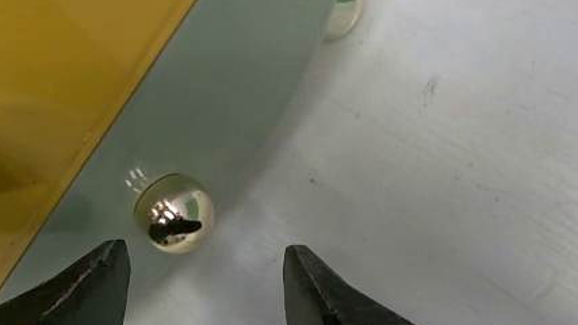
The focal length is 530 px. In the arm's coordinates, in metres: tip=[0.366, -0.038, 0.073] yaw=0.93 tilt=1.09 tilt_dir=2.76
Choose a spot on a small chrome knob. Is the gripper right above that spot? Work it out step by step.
Small chrome knob: pixel (173, 211)
Going straight down, the gripper lands at: (279, 260)
Error right in the image ~ -0.003 m
Error up in the image ~ 0.011 m
Image right, in the arm's axes = (cos(yaw), sin(yaw)) = (cos(0.93), sin(0.93)) = (0.598, 0.802)
Image up, in the arm's axes = (-sin(yaw), cos(yaw)) = (-0.802, 0.598)
Move = error right * image right + error up * image up = -0.003 * (0.598, 0.802) + 0.011 * (-0.802, 0.598) = (-0.011, 0.004) m
Target = tip + move = (0.366, -0.038) + (-0.011, 0.004) = (0.355, -0.034) m
Length of the move = sqrt((-0.011)**2 + 0.004**2) = 0.012 m
Lined up (within 0.02 m)? 0.012 < 0.02, so yes
